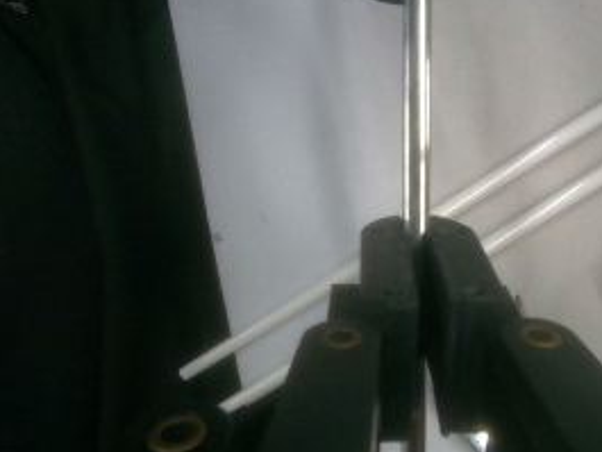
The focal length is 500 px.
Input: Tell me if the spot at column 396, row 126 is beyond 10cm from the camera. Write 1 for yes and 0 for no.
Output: 1
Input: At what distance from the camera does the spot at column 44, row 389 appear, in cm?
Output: Roughly 20.2cm.
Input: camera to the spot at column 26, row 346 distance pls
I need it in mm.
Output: It's 200mm away.
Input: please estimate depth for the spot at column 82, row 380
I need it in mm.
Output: Around 208mm.
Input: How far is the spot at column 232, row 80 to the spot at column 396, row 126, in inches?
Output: Estimated: 2.3in.
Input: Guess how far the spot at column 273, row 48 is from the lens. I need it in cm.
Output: 17.6cm from the camera.
